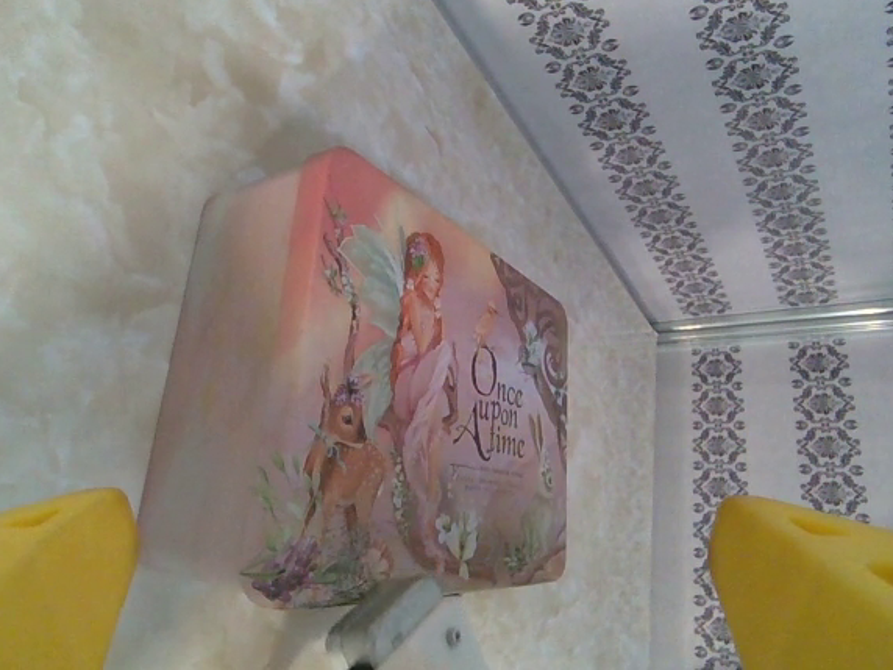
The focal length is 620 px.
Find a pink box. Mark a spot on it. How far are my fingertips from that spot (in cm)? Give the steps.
Where the fingertips would meet: at (422, 524), depth ≈ 9.4 cm
Pink box: at (380, 436), depth ≈ 25.3 cm
Ahead = object depth − fingertip depth = 25.3 − 9.4 = 15.9 cm
Right of the fingertips ≈ -1.6 cm
Down from the fingertips ≈ 2.2 cm
Distance = √(ahead² + right² + down²) = √(15.9² + (-1.6)² + 2.2²) = 16.1 cm
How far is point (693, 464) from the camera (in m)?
0.885
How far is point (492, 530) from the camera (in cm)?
31.7
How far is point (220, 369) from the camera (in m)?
0.245
